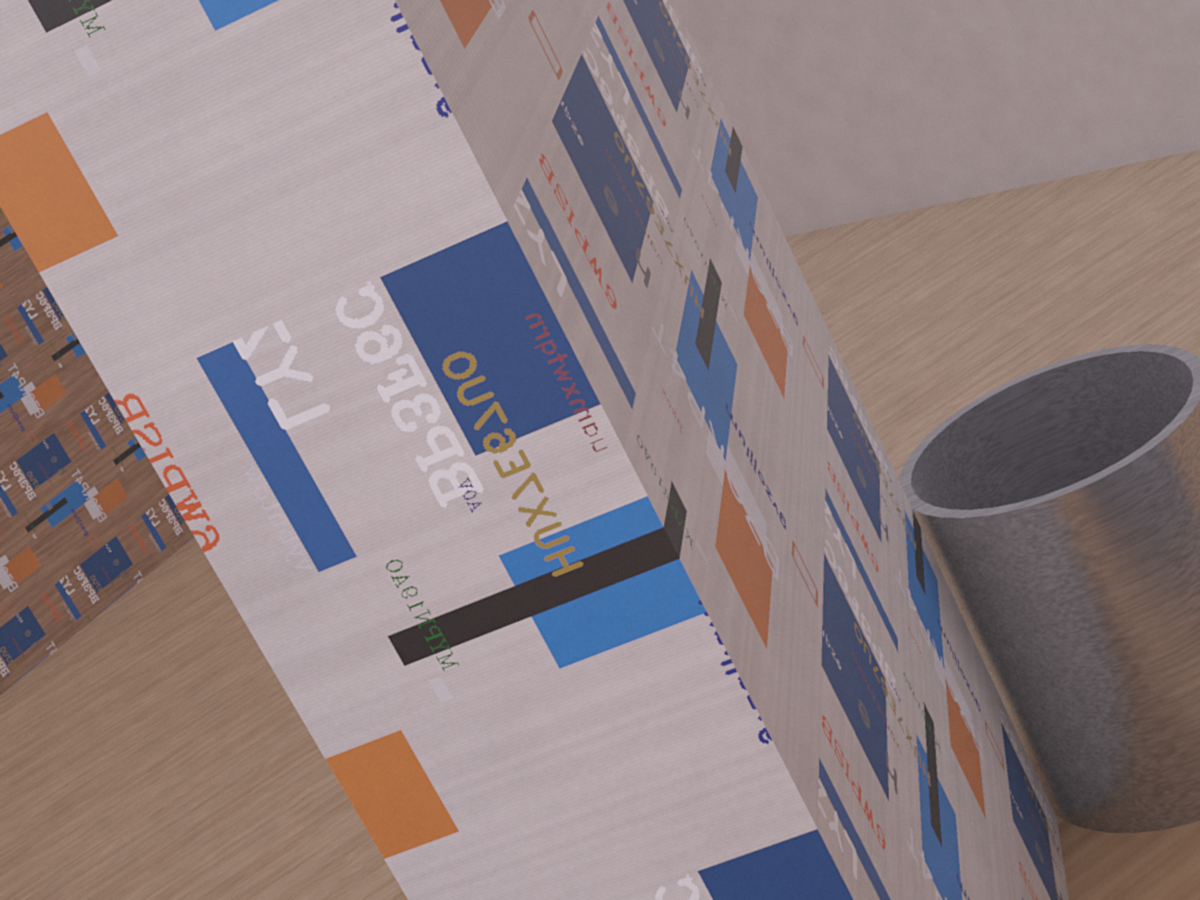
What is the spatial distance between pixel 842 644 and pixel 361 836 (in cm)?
238.2

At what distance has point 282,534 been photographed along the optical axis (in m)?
0.29

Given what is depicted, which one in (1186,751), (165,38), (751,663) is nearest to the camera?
(165,38)

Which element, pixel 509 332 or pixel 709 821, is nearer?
pixel 509 332

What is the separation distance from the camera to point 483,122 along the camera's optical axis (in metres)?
0.28

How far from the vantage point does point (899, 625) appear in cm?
42.2

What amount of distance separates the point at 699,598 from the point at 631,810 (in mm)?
33

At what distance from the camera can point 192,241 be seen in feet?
0.92

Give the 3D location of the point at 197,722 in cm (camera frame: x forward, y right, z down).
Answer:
(325.9, -56.6, 38.3)

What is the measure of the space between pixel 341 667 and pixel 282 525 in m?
0.02

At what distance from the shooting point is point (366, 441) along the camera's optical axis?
28.9 centimetres

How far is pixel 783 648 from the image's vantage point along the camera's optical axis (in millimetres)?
326

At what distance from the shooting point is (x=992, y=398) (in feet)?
1.73

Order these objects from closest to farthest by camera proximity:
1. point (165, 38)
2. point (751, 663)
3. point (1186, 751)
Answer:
point (165, 38) < point (751, 663) < point (1186, 751)

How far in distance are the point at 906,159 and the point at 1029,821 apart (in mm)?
3398

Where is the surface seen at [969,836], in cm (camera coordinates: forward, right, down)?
(40.7, 6.5, 6.8)

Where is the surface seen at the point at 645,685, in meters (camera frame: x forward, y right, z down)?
(0.299, 0.006, 0.030)

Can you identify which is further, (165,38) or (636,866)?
(636,866)

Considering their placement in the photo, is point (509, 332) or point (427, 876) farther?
point (427, 876)

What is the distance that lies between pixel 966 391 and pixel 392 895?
104.5cm

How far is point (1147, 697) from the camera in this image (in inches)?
19.00

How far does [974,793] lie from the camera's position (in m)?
0.43

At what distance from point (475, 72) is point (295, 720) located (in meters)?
2.87
